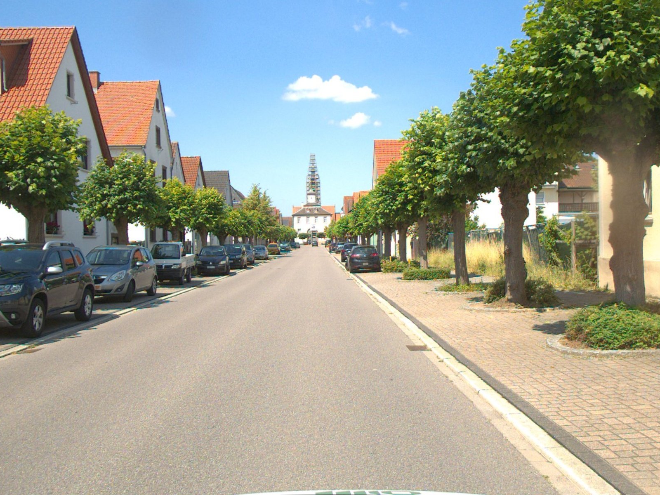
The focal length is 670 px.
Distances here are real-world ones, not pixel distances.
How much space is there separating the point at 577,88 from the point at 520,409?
390 cm

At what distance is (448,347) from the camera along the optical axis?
33.0ft

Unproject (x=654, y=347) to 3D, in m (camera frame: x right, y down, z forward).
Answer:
(4.11, 1.20, 8.41)

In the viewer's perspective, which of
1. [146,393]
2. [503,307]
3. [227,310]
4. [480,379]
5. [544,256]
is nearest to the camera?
[146,393]

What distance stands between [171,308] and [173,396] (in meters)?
10.8

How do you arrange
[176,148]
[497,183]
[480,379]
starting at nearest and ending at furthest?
[480,379] < [497,183] < [176,148]

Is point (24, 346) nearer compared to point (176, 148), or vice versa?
point (24, 346)

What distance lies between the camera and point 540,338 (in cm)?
1000

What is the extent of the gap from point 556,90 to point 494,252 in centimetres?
2050

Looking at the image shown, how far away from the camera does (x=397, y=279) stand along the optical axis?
1102 inches

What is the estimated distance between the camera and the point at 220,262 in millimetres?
36055

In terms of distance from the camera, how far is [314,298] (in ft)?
62.7

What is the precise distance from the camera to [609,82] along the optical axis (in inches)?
302

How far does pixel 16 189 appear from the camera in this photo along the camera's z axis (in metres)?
15.7

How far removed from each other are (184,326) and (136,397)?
6271 mm

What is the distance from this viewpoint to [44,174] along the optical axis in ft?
51.5

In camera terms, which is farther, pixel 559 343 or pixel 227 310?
pixel 227 310

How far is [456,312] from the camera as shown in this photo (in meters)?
14.1

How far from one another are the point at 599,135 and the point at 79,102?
26.3 meters

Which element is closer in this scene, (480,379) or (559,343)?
(480,379)

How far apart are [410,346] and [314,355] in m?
1.72

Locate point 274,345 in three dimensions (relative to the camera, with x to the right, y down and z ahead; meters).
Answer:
(-0.85, 1.42, 10.18)

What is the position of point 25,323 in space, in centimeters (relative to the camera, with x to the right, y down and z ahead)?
(-533, 126, 1168)
